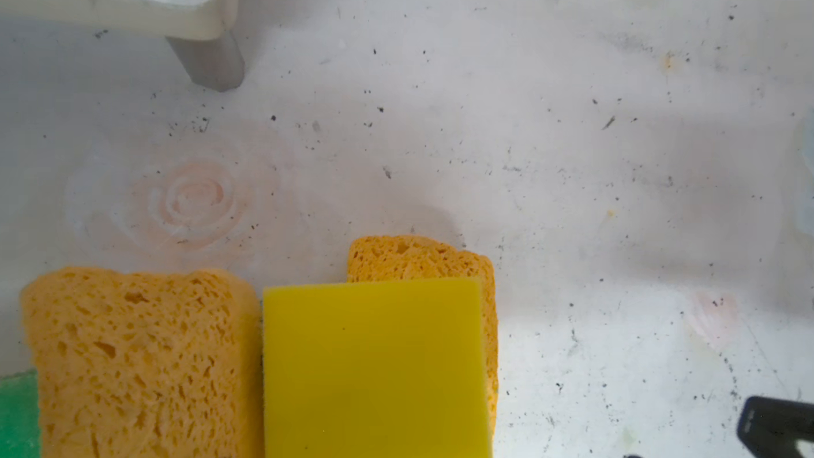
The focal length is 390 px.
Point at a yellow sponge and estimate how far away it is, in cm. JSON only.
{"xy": [379, 457], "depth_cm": 12.2}
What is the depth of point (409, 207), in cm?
19.5
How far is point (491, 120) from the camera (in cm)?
21.1
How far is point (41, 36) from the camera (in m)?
0.17
